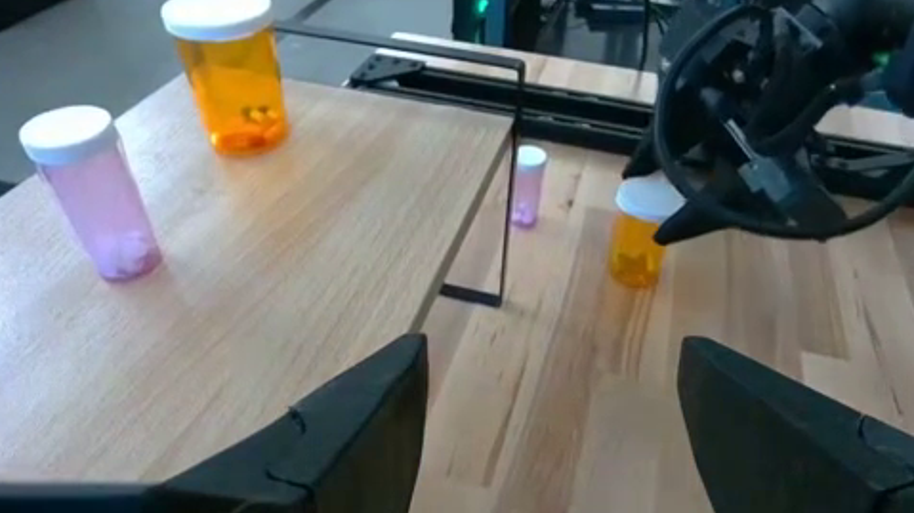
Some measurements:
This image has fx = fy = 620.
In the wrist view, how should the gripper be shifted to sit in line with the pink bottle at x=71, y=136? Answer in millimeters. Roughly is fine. 152 millimetres left, 25 millimetres up.
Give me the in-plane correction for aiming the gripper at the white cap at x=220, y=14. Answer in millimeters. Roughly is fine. 134 millimetres left, 64 millimetres up.
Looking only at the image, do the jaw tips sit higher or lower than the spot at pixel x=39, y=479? Higher.
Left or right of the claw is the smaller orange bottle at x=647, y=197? Right.
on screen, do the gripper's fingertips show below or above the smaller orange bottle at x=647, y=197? Below.
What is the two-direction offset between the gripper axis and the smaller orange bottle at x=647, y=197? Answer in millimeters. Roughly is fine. 83 millimetres right, 49 millimetres down.
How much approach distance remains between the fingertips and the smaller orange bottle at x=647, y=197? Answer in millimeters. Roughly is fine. 316 millimetres.
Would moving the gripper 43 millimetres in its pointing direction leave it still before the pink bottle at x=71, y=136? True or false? True.
